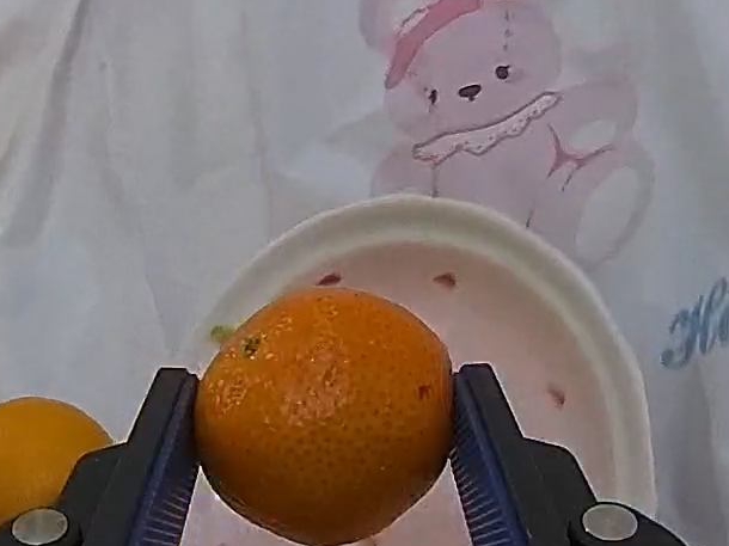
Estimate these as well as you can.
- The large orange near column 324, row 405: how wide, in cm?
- 3.9 centimeters
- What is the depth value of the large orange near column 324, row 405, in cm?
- 10.2 centimeters
